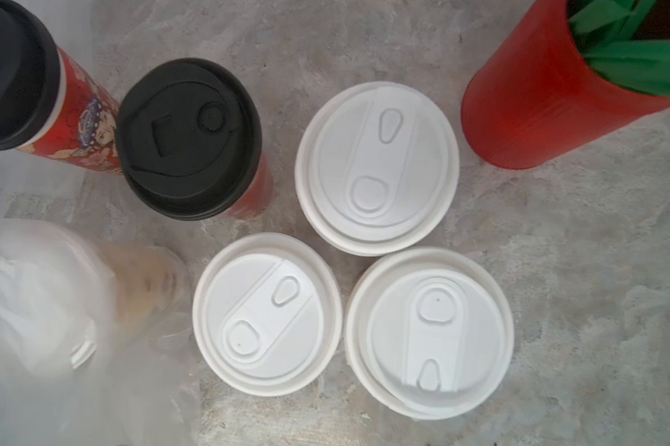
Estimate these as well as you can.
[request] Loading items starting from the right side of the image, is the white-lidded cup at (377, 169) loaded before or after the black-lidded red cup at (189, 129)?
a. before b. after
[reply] a.
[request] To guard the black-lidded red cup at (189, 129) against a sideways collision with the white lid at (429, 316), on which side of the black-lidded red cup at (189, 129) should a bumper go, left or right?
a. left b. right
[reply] b.
